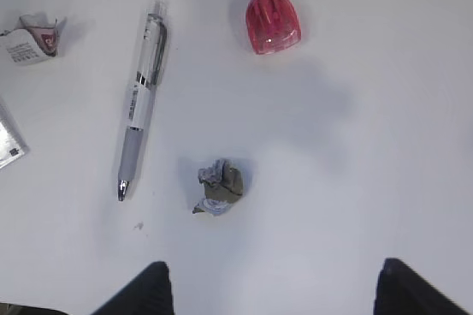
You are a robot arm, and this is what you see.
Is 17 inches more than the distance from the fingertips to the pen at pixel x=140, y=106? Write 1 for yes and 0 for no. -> 1
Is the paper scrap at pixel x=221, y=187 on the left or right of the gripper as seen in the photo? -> left
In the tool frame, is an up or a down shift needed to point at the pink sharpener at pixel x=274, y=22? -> up
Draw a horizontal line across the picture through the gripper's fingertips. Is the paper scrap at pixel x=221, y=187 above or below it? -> above
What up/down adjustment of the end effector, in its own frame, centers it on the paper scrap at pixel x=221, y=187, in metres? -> down 0.052
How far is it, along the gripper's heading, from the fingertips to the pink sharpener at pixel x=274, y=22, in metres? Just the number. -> 0.223
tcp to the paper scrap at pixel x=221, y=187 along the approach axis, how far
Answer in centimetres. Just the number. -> 17.0
